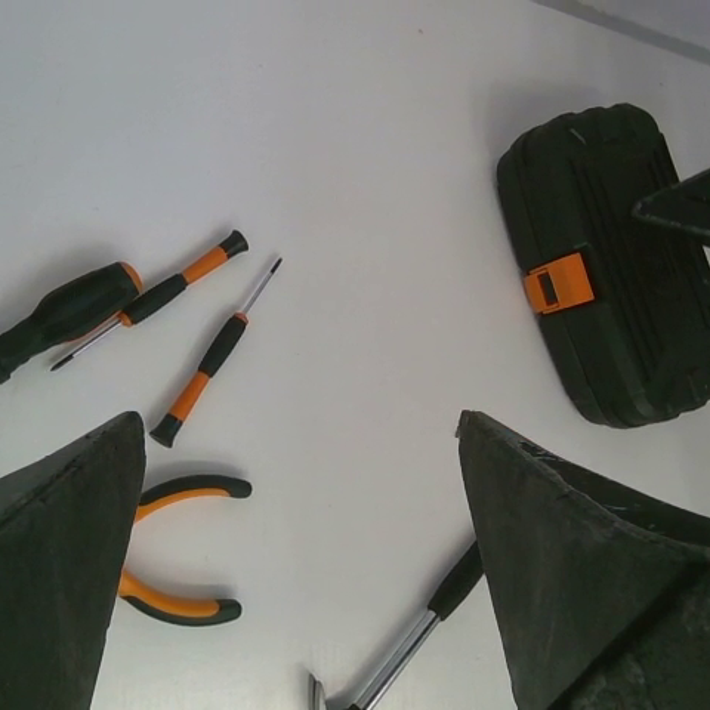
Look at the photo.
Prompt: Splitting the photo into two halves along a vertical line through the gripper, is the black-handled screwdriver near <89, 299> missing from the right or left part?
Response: right

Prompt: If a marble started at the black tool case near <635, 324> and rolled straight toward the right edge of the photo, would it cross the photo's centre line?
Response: no

